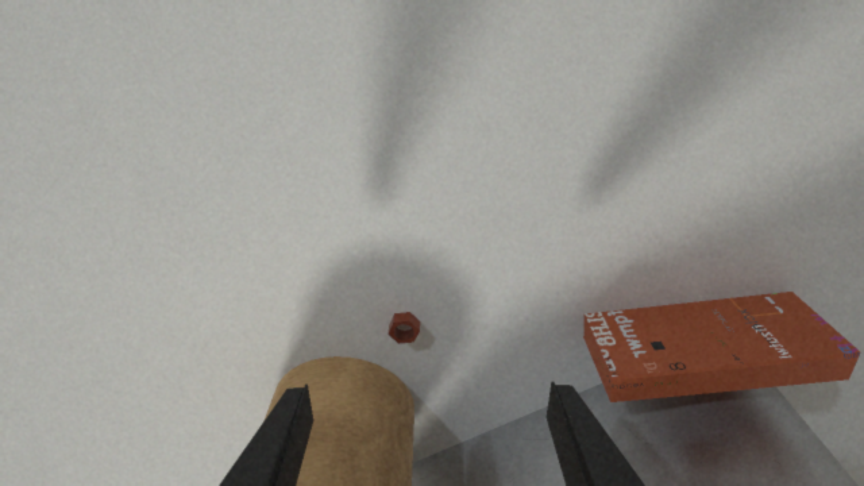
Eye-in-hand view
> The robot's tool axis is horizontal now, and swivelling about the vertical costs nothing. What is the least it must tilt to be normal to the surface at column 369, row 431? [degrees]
0°.
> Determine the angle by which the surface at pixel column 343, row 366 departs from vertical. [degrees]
0°.
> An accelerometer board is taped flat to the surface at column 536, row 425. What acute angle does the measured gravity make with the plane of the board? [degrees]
0°.
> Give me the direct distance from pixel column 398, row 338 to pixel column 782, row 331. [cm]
12 cm.
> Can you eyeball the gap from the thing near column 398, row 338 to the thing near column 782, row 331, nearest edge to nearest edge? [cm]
6 cm.
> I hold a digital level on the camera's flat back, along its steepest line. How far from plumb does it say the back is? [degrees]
60°.
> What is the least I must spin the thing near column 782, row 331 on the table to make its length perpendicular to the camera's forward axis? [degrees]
8°.
